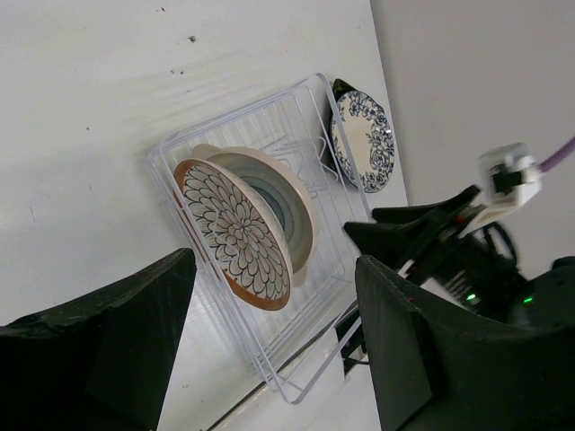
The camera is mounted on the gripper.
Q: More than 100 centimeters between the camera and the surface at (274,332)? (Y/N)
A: N
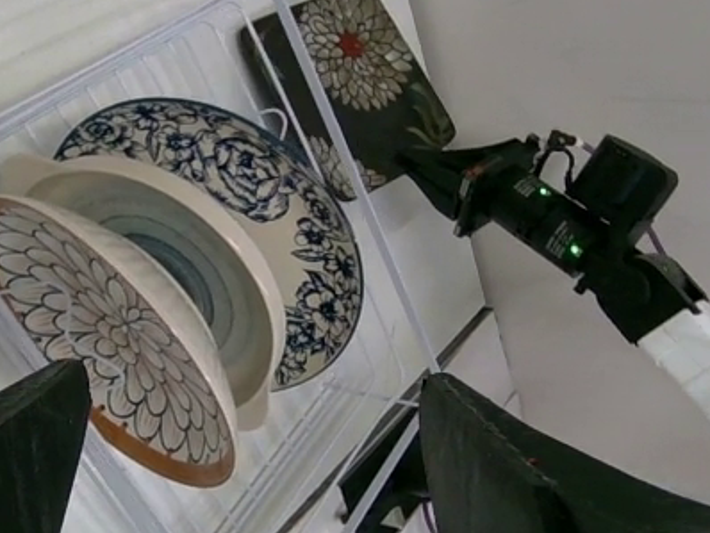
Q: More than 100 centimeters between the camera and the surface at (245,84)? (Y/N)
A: N
